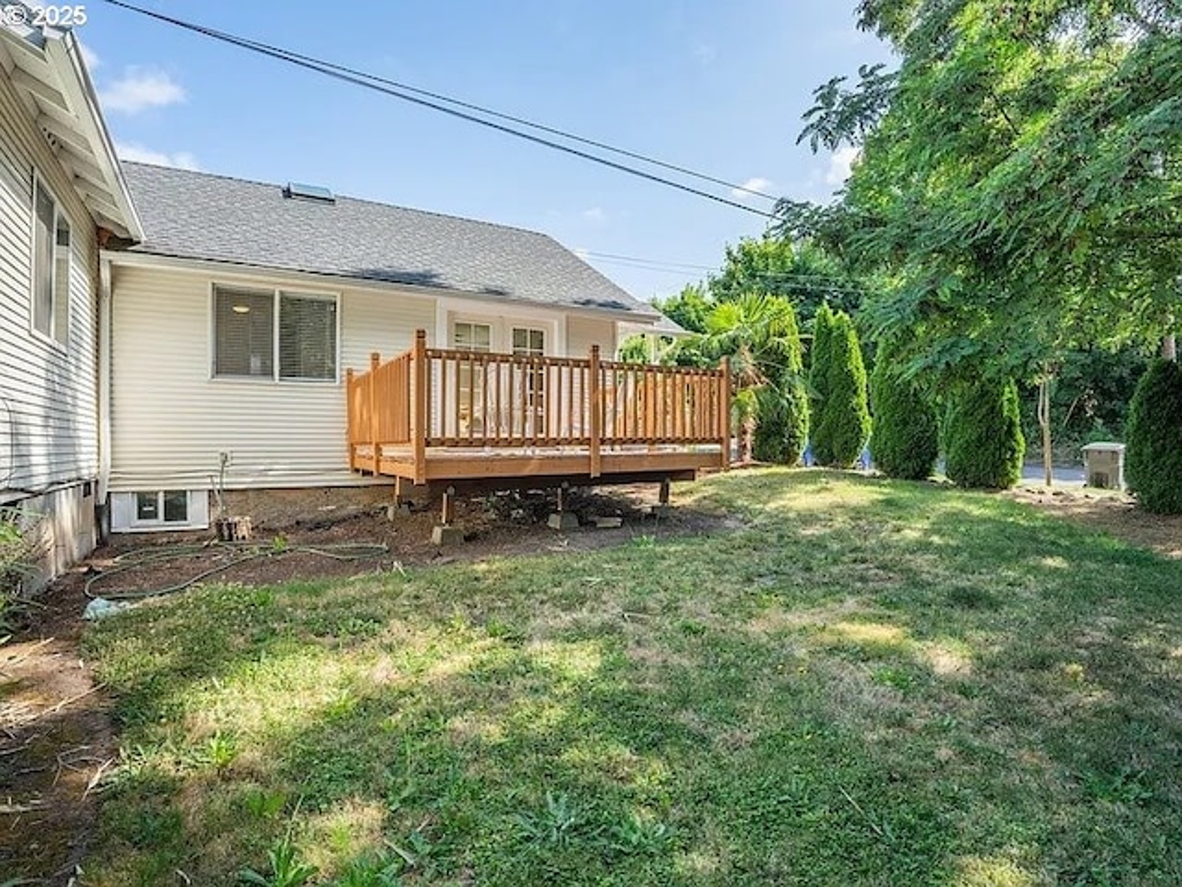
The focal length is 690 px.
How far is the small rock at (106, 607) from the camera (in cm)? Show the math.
Endpoints: (82, 617), (131, 604)
Real size ≈ 32.5 cm
Size in pixels = √((131 - 82)² + (617 - 604)²) = 51 px
Distance from the camera = focal length × real size / size in pixels = 690 × 32.5 / 51 = 439.7 cm
